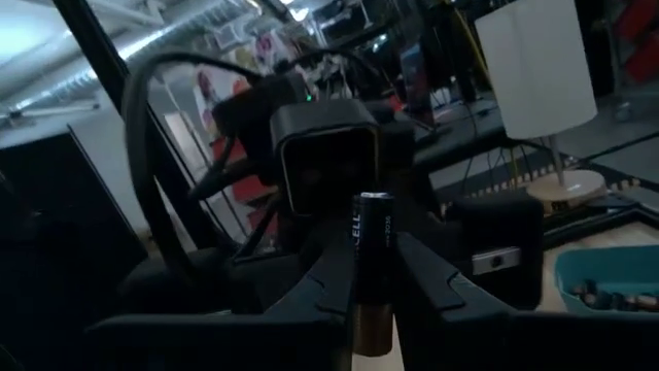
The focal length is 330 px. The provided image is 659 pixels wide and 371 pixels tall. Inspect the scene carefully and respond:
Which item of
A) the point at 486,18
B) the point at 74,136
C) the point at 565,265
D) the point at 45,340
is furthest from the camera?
the point at 74,136

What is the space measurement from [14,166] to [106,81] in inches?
93.11

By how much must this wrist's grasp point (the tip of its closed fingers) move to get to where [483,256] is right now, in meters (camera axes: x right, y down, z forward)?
(0.062, 0.014, 0.050)

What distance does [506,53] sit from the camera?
1.992 feet

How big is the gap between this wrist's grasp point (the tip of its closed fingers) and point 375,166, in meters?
0.062

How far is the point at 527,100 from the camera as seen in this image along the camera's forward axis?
2.019 ft

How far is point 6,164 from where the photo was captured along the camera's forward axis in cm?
212.6

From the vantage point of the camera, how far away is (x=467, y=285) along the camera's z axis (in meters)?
0.068

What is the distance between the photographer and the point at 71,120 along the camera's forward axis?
367.7 cm

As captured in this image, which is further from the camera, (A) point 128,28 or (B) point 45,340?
(A) point 128,28

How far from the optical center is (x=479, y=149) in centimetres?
87.2

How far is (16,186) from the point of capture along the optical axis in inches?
83.98

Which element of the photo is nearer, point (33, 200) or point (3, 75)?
point (33, 200)

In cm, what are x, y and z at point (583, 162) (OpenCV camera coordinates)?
(191.0, -19.0, 252.4)

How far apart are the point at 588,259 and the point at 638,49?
3.256m

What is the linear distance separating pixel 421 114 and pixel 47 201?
2539mm

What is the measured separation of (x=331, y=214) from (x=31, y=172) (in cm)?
288.9

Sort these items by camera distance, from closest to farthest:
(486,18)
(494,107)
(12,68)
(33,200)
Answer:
(486,18) < (494,107) < (33,200) < (12,68)

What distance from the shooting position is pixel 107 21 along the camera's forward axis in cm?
320.5

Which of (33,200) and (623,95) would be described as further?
(623,95)

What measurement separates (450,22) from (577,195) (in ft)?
2.269

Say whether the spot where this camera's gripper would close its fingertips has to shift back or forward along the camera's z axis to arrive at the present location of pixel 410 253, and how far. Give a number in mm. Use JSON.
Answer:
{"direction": "back", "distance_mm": 23}

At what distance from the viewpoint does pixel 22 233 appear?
6.791 ft

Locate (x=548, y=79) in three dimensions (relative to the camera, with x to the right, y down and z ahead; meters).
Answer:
(0.385, -0.191, 0.591)

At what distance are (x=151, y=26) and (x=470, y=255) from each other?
4.369 meters

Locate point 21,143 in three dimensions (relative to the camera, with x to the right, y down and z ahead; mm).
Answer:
(-2099, -293, 2237)

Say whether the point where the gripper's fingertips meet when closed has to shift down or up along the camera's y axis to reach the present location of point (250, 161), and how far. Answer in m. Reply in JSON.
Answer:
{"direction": "up", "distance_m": 0.035}
